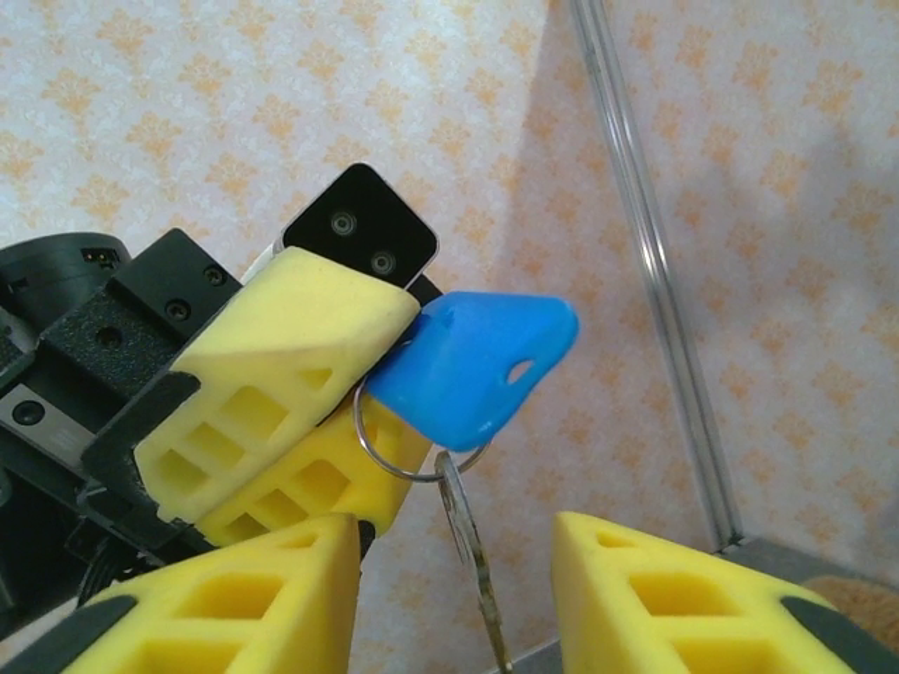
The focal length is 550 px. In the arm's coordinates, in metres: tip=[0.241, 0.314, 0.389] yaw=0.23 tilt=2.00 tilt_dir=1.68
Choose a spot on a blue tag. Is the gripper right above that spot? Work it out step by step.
Blue tag: at (478, 365)
Spot straight below the gripper: (457, 538)
Offset right in the image ≈ 0.011 m
Offset up in the image ≈ -0.025 m (measured parallel to the ground, though from here the point appears above the landing spot)
Image right, in the arm's axes = (cos(yaw), sin(yaw)) = (cos(0.23), sin(0.23)) = (0.974, 0.228)
Image up, in the arm's axes = (-sin(yaw), cos(yaw)) = (-0.228, 0.974)
Move = offset right × image right + offset up × image up = 0.011 × (0.974, 0.228) + (-0.025) × (-0.228, 0.974) = (0.016, -0.022) m
New position = tip + move = (0.241, 0.314) + (0.016, -0.022) = (0.257, 0.292) m
Distance to move = √(0.016² + (-0.022)²) = 0.027 m
Lined up (within 0.02 m)? 0.027 ≥ 0.02, so no
